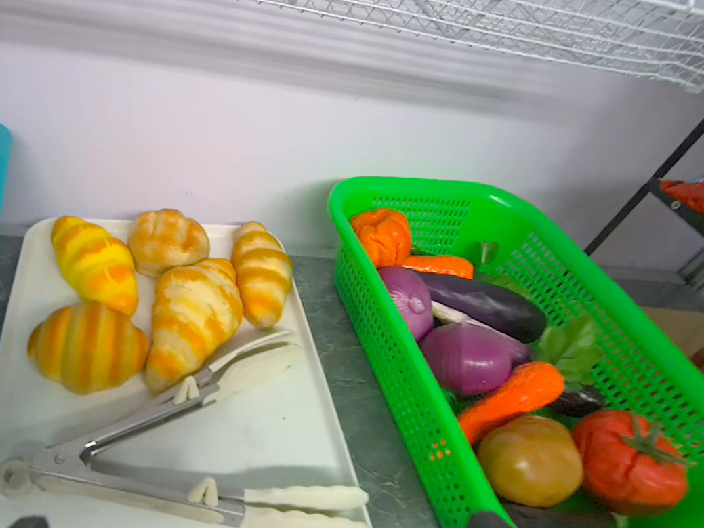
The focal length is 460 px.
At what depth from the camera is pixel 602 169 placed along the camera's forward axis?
66.5 cm

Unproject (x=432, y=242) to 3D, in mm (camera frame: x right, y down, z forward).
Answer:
(87, -23, 575)

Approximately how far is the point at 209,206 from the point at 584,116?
1.420 feet

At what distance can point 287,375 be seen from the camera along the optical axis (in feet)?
1.33

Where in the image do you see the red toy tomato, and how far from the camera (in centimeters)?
(631, 470), 40.1 centimeters

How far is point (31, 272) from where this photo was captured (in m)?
0.37

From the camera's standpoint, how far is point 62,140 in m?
0.39

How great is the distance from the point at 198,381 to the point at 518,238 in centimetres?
39.6

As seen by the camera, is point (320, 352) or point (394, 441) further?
point (320, 352)

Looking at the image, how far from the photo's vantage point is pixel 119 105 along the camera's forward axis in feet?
1.29

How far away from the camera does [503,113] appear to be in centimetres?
55.5

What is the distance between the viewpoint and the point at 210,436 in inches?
13.28

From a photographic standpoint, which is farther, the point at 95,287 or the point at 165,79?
the point at 165,79

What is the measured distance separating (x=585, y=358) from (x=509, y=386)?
77 millimetres

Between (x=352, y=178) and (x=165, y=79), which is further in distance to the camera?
(x=352, y=178)

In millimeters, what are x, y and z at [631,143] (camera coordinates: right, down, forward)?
(323, -134, 650)

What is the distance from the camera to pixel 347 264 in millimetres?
459

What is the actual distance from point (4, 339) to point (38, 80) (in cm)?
21.2
